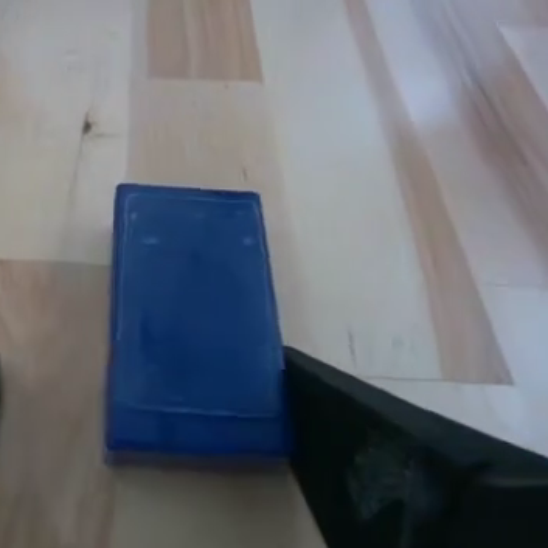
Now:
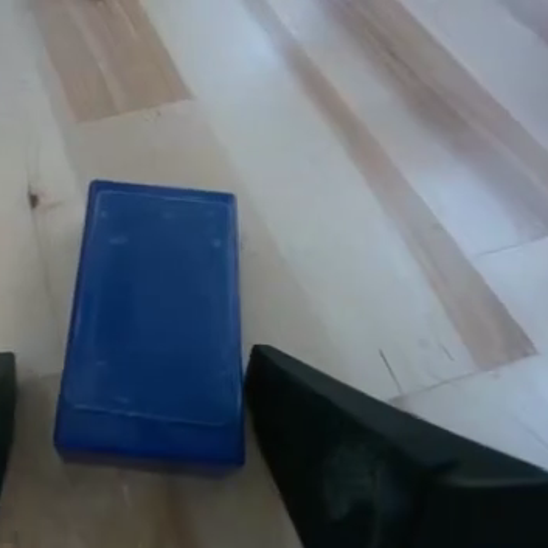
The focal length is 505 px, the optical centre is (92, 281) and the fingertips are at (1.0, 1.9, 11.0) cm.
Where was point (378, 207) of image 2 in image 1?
[403, 218]
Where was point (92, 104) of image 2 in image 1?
[167, 64]
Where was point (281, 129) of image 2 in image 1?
[336, 130]
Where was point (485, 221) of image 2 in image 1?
[510, 258]
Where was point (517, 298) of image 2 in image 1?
[512, 334]
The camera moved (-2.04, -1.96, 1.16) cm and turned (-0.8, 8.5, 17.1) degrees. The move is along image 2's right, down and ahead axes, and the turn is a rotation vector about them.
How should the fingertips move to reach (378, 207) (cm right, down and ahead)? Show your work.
Match in image 1: (403, 218)
Lens distortion: small
Without the rotation = (403, 218) rotated by (0.8, -8.5, -17.1) degrees = (279, 144)
Shift in x = 279 - 378 = -99 px
Pixels from centre = 279 - 92 = 187 px
Depth = (focal length * move right - pixels from centre * move ahead) / shift = (505 * (-2.04) - 187 * 1.16) / (-99) = (-1030.2 - 216.92) / (-99) = -1247.12 / (-99) = 12.6 cm
Right of the camera = (x - centre x) * depth / focal length = (378 - 92) * 12.6 / 505 = 7.1 cm
Down from the camera = (y - centre y) * depth / focal length = (207 - 281) * 12.6 / 505 = -1.8 cm
From the fingertips = (right, down, depth) - fingertips = (7.1, -1.8, 12.6) - (1.0, 1.9, 11.0) = (6.1, -3.7, 1.6) cm
If I closed now, would that point be between the fingertips? no
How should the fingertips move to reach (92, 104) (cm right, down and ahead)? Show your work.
Match in image 1: (167, 64)
Lens distortion: small
Without the rotation = (167, 64) rotated by (0.8, -8.5, -17.1) degrees = (25, 55)
Shift in x = 25 - 92 = -67 px
Pixels from centre = 25 - 92 = -67 px
Depth = (focal length * move right - pixels from centre * move ahead) / shift = (505 * (-2.04) - (-67) * 1.16) / (-67) = (-1030.2 - (-77.72)) / (-67) = -952.48 / (-67) = 14.2 cm
Right of the camera = (x - centre x) * depth / focal length = (92 - 92) * 14.2 / 505 = 0.0 cm
Down from the camera = (y - centre y) * depth / focal length = (104 - 281) * 14.2 / 505 = -5.0 cm
From the fingertips = (right, down, depth) - fingertips = (0.0, -5.0, 14.2) - (1.0, 1.9, 11.0) = (-1.0, -6.9, 3.2) cm
If I closed now, would that point be between the fingertips? no
